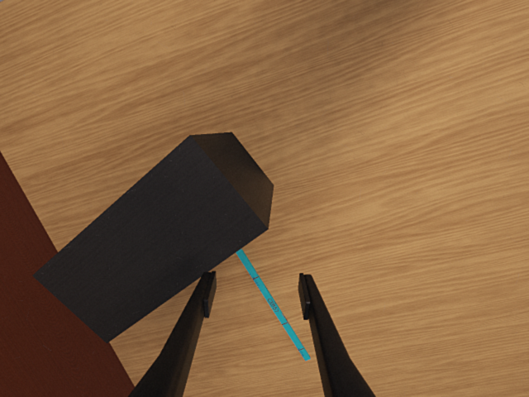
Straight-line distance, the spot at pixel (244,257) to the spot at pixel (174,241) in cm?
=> 16
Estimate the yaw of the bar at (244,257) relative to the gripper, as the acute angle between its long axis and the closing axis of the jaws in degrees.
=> 59
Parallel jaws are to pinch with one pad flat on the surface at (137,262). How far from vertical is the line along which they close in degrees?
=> 0
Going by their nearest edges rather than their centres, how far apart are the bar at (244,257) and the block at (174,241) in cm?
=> 3
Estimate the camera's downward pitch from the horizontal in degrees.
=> 74
